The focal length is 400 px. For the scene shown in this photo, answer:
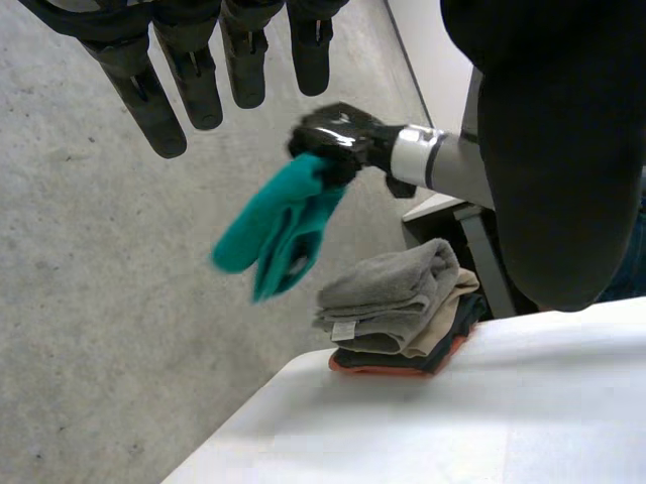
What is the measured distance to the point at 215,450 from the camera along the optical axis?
683mm

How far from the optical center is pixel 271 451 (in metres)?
0.61

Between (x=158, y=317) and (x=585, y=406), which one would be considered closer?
(x=585, y=406)

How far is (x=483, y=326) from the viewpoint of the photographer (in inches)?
28.79

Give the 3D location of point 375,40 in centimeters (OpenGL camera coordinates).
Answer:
(28.7, 113.3, -217.8)

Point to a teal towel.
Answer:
(282, 228)

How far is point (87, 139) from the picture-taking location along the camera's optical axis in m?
0.71

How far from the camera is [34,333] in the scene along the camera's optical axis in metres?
0.57

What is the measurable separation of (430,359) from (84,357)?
541 mm

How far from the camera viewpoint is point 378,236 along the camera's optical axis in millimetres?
1575

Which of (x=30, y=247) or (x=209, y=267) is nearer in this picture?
(x=30, y=247)

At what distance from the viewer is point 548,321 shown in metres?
0.66

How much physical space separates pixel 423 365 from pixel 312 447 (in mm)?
207

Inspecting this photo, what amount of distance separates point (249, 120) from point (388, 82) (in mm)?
1315

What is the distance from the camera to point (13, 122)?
622 mm

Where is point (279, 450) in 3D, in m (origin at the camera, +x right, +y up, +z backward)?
(-0.069, -0.313, -0.601)

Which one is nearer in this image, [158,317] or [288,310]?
[158,317]

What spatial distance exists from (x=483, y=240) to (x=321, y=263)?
84.1 cm

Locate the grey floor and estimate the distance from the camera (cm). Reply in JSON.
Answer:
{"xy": [91, 303], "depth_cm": 64.3}
